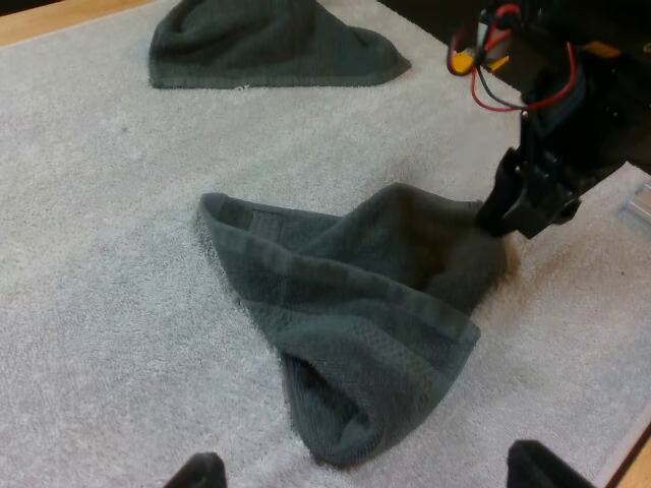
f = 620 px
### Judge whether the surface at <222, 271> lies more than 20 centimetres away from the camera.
Yes

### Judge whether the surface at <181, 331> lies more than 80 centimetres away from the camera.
No

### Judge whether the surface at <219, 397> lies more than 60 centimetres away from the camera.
No

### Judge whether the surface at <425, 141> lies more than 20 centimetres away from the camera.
Yes

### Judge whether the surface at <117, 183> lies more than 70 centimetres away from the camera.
No

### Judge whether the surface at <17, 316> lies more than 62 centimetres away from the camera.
No

